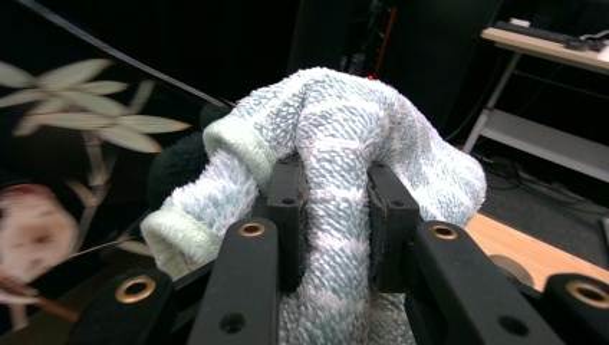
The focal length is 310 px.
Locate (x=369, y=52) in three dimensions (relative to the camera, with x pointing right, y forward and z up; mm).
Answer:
(377, 1782, 685)

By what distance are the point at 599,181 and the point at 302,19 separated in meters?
1.66

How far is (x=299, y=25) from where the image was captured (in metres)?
1.27

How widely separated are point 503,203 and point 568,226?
0.29 metres

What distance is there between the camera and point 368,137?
0.09 meters

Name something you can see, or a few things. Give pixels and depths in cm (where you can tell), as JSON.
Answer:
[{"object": "cloth", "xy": [338, 135], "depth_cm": 8.8}, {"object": "tray", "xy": [86, 130]}]

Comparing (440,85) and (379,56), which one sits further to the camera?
(379,56)

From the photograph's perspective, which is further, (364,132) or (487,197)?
(487,197)

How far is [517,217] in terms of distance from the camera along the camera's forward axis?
58.98 inches

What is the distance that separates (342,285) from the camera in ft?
0.24

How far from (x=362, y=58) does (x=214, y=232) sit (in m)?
1.84

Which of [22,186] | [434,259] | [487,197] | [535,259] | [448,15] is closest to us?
[434,259]

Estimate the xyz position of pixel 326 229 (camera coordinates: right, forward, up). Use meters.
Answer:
(0.006, 0.080, -0.015)

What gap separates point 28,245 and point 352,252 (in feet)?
0.32

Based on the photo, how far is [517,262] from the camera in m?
0.35

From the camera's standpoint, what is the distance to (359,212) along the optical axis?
0.08m

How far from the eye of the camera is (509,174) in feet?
5.93

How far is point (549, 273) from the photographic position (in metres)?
0.34
